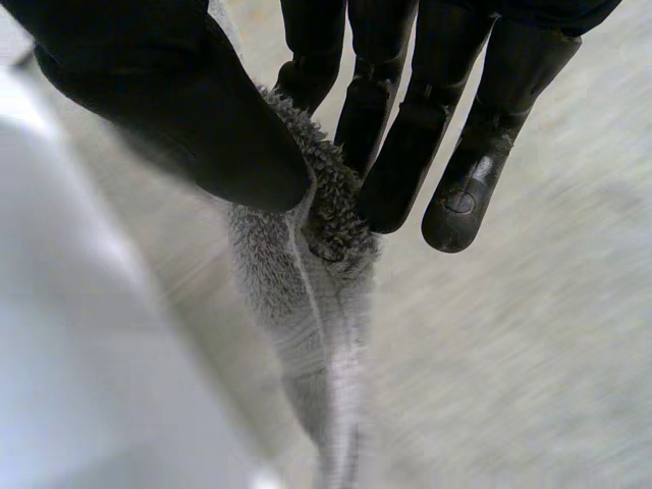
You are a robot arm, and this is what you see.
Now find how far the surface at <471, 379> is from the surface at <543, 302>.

Roughly 0.126 m in a straight line.

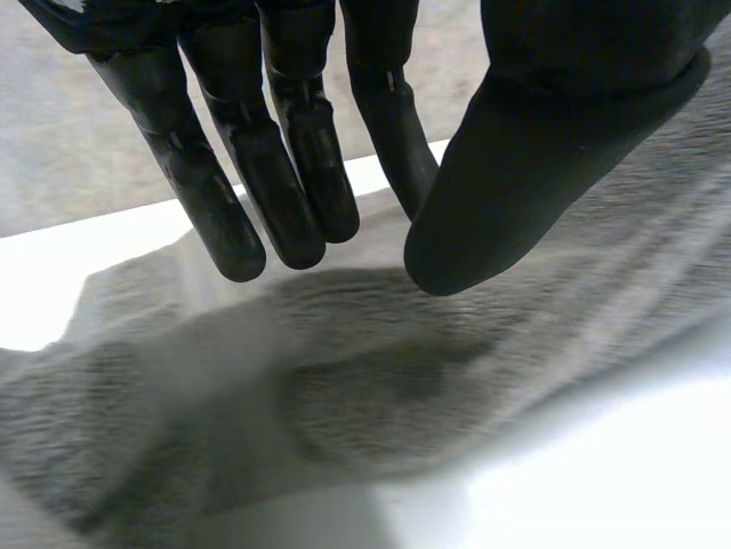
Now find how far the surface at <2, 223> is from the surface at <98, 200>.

Roughly 0.116 m in a straight line.

